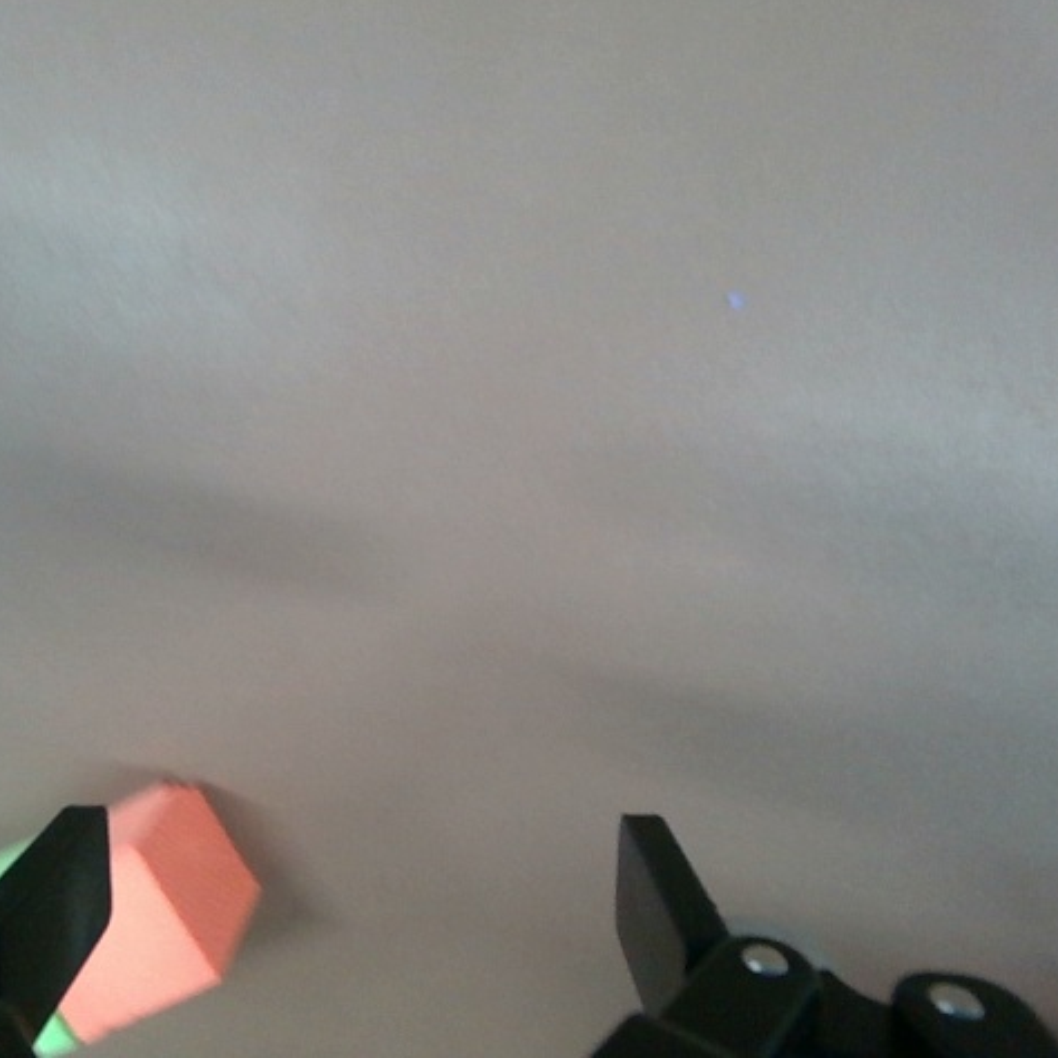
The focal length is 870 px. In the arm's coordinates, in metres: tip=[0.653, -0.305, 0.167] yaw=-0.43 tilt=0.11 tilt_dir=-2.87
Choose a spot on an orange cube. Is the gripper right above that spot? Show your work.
Orange cube: at (172, 907)
Where the gripper would land: (432, 619)
Error right in the image ~ -0.090 m
Error up in the image ~ -0.091 m
Image right, in the arm's axes = (cos(yaw), sin(yaw)) = (cos(-0.43), sin(-0.43)) = (0.909, -0.417)
Image up, in the arm's axes = (-sin(yaw), cos(yaw)) = (0.417, 0.909)
Move = error right * image right + error up * image up = -0.090 * (0.909, -0.417) + (-0.091) * (0.417, 0.909) = (-0.120, -0.045) m
Target = tip + move = (0.653, -0.305) + (-0.120, -0.045) = (0.533, -0.350) m
Distance to move = sqrt((-0.120)**2 + (-0.045)**2) = 0.128 m
Lined up (within 0.02 m)? 0.128 >= 0.02, so no
